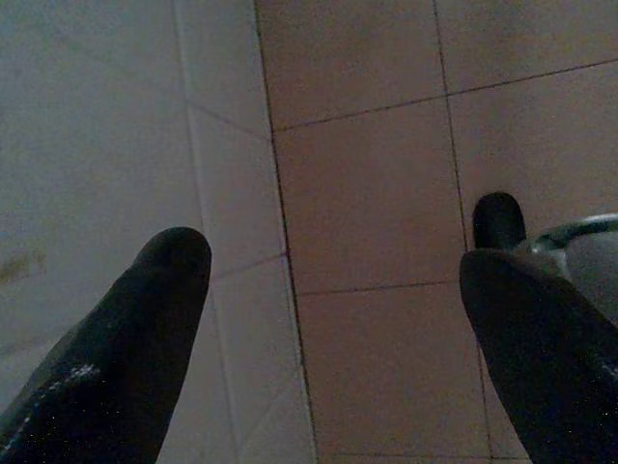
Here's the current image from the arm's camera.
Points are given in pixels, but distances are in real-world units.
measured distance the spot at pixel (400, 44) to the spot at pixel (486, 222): 12 inches
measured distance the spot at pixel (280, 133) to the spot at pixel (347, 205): 7 inches
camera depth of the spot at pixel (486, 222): 23 inches
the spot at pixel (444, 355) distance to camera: 25 inches
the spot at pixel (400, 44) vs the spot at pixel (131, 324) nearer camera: the spot at pixel (131, 324)
